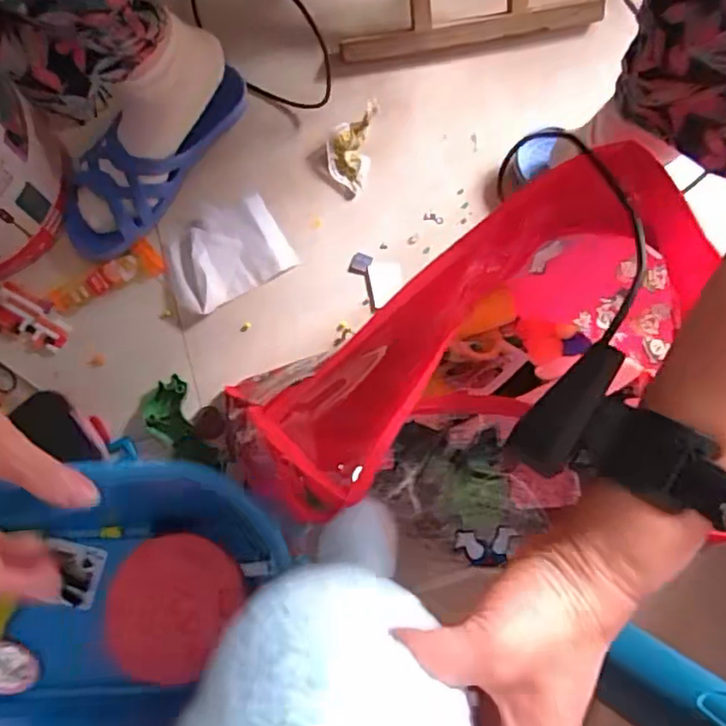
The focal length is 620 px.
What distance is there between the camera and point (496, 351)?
1.831 feet

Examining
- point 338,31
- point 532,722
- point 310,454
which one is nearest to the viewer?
point 532,722

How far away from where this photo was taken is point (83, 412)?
0.637m

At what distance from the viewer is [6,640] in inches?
22.29

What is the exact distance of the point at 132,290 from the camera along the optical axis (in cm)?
67.0

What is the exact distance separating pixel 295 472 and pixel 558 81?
602 millimetres

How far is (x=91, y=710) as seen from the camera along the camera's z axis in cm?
56.0

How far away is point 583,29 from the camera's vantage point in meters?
0.734

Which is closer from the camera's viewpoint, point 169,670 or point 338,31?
point 169,670

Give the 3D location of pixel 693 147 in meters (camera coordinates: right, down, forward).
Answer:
(0.239, -0.157, 0.458)

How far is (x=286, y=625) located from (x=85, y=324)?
0.515 metres

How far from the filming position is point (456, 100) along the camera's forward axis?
2.353 feet

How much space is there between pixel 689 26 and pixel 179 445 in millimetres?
537

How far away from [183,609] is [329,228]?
1.339 feet

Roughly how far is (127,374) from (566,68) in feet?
1.993

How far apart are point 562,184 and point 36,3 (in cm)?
33.5

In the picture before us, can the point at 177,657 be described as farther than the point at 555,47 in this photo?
No

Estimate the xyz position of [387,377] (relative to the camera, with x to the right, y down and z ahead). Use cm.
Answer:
(1.5, 0.8, 38.4)

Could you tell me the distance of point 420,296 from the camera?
389 mm

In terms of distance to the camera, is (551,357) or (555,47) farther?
(555,47)

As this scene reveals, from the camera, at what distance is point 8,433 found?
1.078 ft

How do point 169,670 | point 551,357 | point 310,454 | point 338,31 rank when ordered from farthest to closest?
point 338,31 → point 551,357 → point 169,670 → point 310,454

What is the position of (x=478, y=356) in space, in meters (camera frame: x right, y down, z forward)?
(0.100, -0.006, 0.550)
